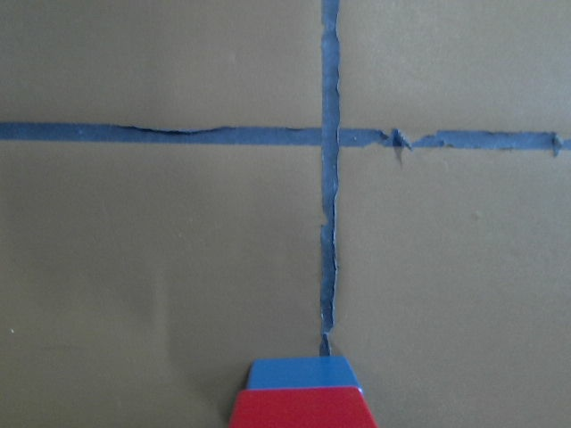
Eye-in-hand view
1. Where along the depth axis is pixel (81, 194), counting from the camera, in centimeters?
Around 22.4 centimeters
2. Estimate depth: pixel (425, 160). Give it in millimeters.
Around 230 millimeters
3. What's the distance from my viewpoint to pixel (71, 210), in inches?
Around 8.8 inches
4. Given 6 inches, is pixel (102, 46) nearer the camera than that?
No
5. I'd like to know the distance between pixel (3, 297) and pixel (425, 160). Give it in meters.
Around 0.240 meters
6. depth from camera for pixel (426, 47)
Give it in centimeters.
Around 23.2 centimeters
